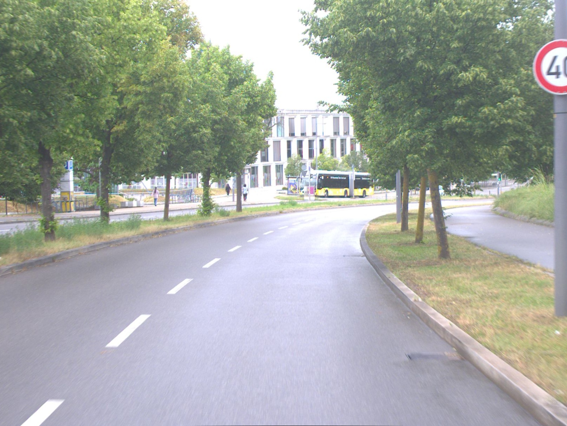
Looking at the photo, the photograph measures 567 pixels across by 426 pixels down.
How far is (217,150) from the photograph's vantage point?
158ft

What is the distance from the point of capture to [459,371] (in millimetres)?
10415

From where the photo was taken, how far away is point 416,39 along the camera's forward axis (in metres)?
23.9

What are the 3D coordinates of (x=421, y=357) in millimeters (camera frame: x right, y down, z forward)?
(1296, 1344, 11418)

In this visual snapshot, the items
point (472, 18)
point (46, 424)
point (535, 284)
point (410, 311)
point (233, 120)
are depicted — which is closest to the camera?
point (46, 424)

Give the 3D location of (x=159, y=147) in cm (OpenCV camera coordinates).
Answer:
(-405, -213, 3968)

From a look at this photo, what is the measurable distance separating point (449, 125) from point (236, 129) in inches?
1115

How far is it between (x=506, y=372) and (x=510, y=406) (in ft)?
3.03

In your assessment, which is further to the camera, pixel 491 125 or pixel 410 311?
pixel 491 125

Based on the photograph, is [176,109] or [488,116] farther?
[176,109]

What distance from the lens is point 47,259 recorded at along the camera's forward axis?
2380 centimetres

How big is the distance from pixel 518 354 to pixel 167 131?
30462mm

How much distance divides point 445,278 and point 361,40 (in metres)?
4.38

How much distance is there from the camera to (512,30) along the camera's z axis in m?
20.6

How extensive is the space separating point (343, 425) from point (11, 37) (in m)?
15.4

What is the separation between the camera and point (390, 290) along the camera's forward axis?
18738 millimetres

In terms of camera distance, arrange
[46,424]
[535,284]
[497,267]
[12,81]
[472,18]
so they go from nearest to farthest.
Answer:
[46,424] → [535,284] → [472,18] → [497,267] → [12,81]

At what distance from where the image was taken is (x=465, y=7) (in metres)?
21.0

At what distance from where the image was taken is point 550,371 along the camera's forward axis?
9723 mm

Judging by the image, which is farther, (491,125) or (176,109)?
(176,109)

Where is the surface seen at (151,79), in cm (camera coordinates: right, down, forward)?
(-402, -402, 3695)

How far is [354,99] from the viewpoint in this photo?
3727 centimetres

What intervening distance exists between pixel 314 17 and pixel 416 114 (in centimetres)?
312
